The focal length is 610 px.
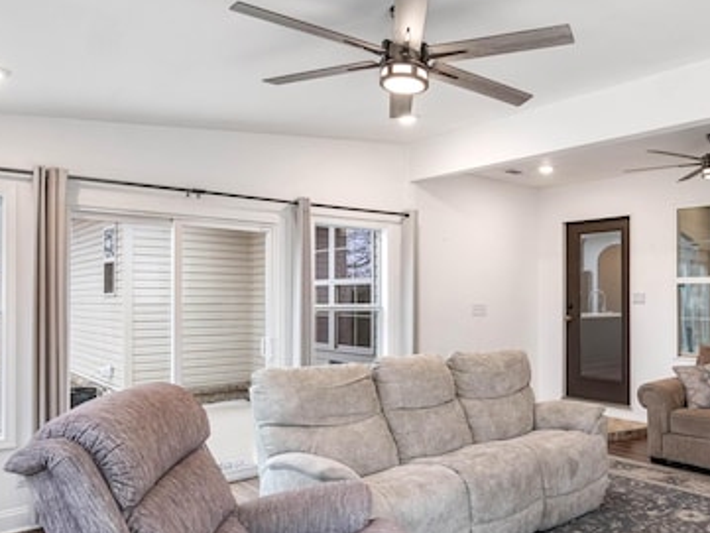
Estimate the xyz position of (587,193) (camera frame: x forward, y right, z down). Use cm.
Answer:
(651, 257, -81)

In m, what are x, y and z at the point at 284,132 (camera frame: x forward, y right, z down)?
(5.06, -0.52, -1.04)

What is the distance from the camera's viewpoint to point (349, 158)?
5.42 metres

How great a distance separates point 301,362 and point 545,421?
2013 millimetres

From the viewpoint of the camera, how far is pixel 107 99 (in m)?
4.05

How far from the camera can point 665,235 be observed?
5.75 meters

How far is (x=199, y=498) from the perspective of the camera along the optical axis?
2.10 m

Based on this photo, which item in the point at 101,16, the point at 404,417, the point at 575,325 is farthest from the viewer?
the point at 575,325

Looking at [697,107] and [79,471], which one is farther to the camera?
[697,107]

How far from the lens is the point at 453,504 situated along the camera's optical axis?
2.90 meters

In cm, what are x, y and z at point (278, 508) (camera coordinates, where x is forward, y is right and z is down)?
(234, -28, 91)

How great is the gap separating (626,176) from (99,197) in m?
4.80

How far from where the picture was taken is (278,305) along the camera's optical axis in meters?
5.14

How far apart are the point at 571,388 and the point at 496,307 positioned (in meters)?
1.32

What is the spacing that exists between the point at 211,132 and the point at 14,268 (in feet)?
5.22

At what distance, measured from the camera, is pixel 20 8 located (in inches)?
114

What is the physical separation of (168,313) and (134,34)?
7.58 feet

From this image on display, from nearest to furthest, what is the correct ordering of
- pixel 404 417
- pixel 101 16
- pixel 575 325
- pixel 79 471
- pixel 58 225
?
pixel 79 471 → pixel 101 16 → pixel 404 417 → pixel 58 225 → pixel 575 325

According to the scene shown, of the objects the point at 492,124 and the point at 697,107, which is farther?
the point at 492,124

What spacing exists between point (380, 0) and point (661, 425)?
3.85 meters

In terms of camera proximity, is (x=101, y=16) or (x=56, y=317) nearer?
(x=101, y=16)

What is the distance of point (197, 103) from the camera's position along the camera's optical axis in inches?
165

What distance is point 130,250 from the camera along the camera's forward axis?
499cm
